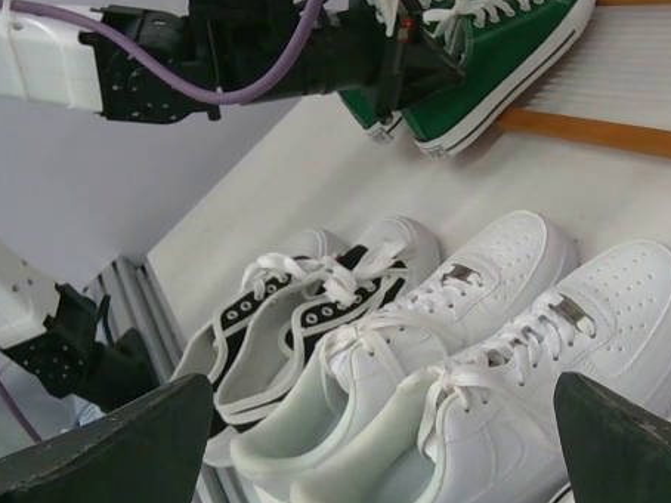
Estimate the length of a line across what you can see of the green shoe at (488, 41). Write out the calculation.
Actual size ≈ 9.8 cm
Edge pixels: (455, 7), (529, 84)
Size in the image = √((529 − 455)² + (84 − 7)²) = 107 px
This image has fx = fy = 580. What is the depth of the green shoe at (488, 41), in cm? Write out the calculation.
Depth = focal length × actual size / size in the image = 580 × 9.8 / 107 = 53.1 cm
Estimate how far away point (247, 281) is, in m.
0.542
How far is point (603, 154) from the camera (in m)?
0.489
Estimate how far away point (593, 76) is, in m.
0.546
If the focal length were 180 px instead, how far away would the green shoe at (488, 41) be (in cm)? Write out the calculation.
Depth = focal length × actual size / size in the image = 180 × 9.8 / 107 = 16.5 cm
